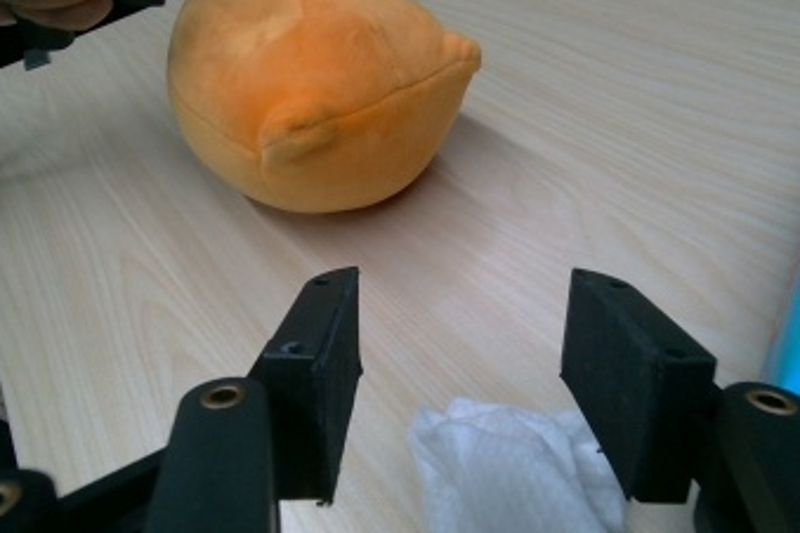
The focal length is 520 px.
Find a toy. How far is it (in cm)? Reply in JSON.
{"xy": [315, 93], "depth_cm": 18.9}
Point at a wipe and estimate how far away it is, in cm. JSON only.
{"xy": [510, 482], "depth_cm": 13.6}
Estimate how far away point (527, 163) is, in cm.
26.7
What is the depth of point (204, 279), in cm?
24.9
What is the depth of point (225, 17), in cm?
20.2
